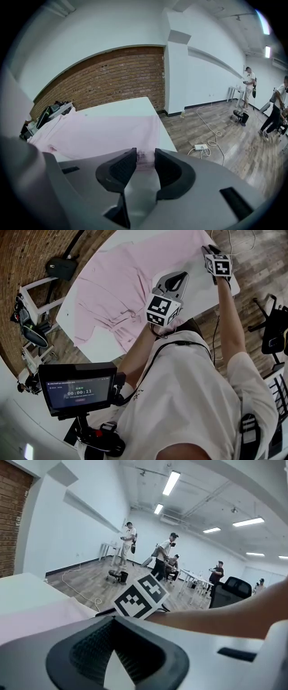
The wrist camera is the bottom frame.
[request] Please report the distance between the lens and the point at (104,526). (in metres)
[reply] Maybe 3.51 m.
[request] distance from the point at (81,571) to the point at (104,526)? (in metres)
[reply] Just about 1.81 m.
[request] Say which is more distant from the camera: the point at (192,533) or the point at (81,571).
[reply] The point at (192,533) is the farther one.
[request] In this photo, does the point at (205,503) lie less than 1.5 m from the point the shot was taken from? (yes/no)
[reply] no
